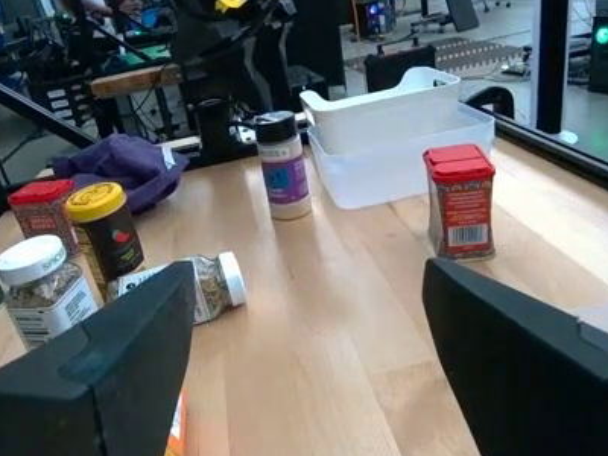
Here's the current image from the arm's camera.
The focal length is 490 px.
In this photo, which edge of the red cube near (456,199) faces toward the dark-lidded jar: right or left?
Left
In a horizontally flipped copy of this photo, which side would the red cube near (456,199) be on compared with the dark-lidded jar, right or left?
Left
